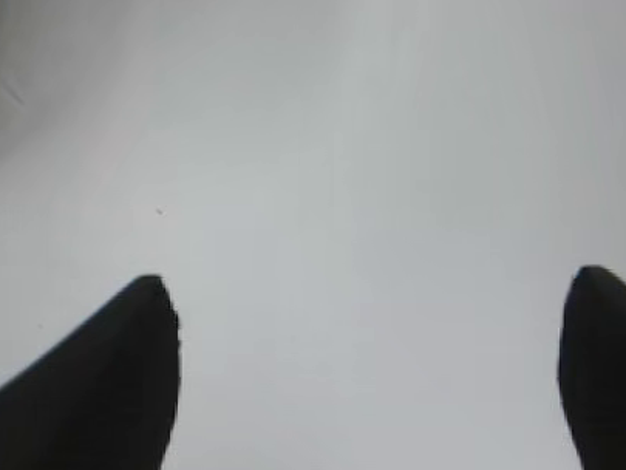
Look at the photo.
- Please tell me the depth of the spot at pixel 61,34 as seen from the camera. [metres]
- 0.293 metres
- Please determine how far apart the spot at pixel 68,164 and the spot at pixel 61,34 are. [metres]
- 0.049 metres
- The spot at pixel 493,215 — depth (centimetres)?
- 29.3 centimetres
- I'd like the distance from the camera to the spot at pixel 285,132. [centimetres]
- 29.3 centimetres
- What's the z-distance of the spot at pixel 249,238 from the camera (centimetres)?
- 29.8 centimetres
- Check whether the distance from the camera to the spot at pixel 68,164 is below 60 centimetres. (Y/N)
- Y
